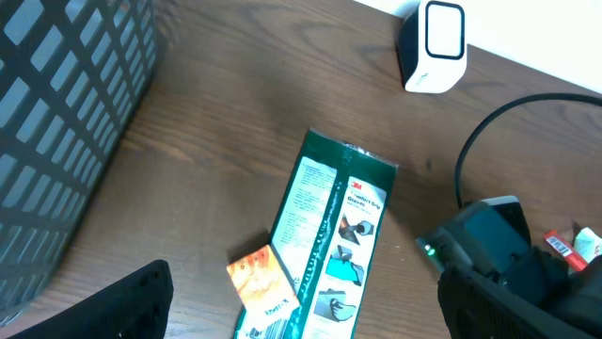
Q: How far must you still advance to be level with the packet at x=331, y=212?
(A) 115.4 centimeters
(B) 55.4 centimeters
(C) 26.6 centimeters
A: (C) 26.6 centimeters
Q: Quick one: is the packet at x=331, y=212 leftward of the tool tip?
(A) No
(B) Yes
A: (A) No
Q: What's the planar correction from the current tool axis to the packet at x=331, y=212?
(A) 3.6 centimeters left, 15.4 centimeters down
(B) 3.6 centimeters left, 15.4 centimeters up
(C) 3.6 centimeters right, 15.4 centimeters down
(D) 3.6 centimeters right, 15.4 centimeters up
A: (C) 3.6 centimeters right, 15.4 centimeters down
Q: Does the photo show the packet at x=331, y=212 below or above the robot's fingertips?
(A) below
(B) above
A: (B) above
